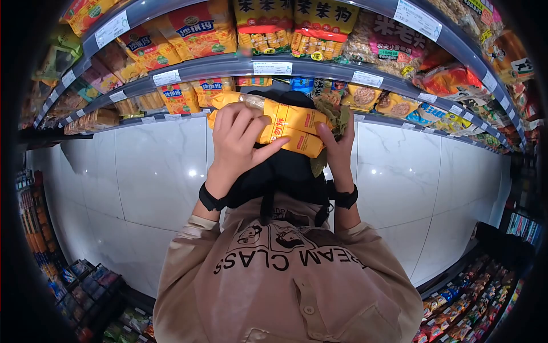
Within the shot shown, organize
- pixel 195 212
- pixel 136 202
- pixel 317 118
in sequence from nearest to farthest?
pixel 317 118 → pixel 195 212 → pixel 136 202

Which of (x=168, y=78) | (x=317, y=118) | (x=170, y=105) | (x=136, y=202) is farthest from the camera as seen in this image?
(x=136, y=202)

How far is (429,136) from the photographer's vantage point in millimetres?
919

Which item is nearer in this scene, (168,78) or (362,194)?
(168,78)

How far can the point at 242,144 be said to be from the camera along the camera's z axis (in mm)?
228

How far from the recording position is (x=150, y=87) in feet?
1.25

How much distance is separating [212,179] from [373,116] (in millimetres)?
736

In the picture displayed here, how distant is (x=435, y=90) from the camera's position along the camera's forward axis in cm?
31.0

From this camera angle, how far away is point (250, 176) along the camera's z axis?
18.36 inches

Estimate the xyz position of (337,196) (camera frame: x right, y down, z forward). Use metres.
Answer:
(0.107, 0.059, 0.333)

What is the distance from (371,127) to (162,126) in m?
1.19

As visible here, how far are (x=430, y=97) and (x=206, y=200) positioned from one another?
726 mm

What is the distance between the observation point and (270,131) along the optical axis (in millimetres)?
265

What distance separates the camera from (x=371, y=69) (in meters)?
0.37

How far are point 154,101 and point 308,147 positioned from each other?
695 millimetres

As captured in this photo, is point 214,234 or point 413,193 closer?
point 214,234

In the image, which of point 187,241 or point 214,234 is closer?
point 187,241

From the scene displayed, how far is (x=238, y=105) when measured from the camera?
22.1cm

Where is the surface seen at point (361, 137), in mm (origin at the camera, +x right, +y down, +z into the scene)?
(424, -160, 887)

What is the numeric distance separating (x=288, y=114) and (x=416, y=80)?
43.4 cm

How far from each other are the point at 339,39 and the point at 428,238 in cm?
167.6

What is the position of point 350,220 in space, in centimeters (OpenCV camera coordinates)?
(14.4, 11.6, 34.5)

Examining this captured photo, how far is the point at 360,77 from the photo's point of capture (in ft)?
1.30
